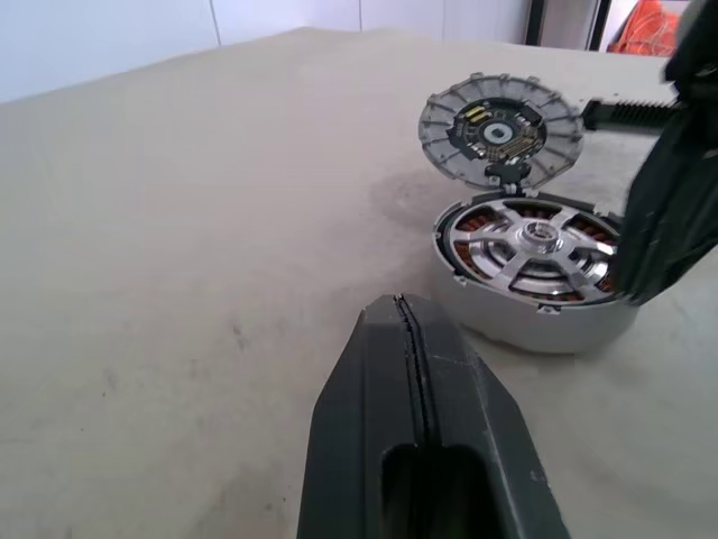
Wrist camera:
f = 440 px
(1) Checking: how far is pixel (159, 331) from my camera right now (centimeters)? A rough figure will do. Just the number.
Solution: 18
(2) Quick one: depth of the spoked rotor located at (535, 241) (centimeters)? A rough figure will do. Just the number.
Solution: 18
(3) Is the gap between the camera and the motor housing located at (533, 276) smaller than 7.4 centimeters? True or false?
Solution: false
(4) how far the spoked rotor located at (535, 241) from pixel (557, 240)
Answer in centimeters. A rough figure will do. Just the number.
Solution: 1
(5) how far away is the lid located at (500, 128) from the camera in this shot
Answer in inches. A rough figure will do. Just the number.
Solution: 9
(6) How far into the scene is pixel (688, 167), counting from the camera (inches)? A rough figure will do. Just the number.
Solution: 5
